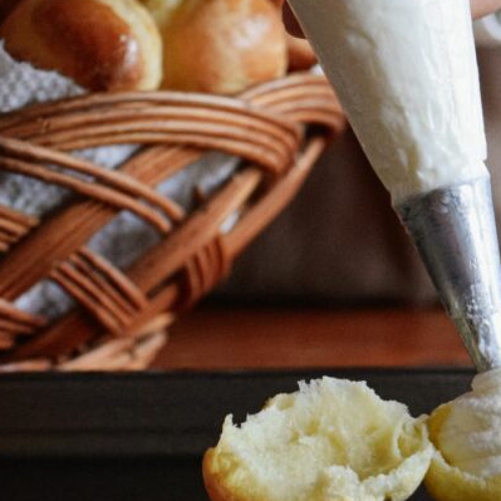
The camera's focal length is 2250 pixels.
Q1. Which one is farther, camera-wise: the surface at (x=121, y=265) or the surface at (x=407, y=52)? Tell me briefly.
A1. The surface at (x=121, y=265) is more distant.

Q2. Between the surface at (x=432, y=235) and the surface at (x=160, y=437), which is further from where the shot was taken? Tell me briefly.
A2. the surface at (x=160, y=437)

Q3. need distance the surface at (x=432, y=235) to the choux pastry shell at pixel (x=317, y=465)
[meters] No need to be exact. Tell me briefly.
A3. That's roughly 0.06 m.

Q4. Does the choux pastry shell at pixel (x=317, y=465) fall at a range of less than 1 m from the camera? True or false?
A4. True.

